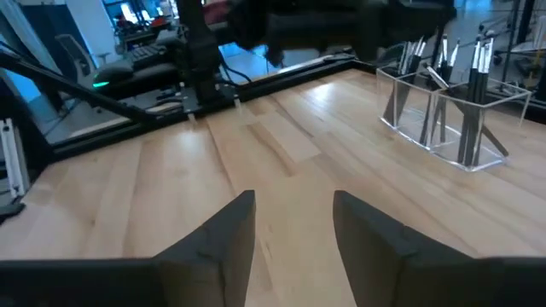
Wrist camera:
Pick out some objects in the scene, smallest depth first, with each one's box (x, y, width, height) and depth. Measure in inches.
- clear acrylic organizer: [376, 67, 155, 104]; 12.4 in
- black paintbrush: [423, 63, 85, 93]; 14.3 in
- black keyboard: [127, 45, 39, 25]; 37.4 in

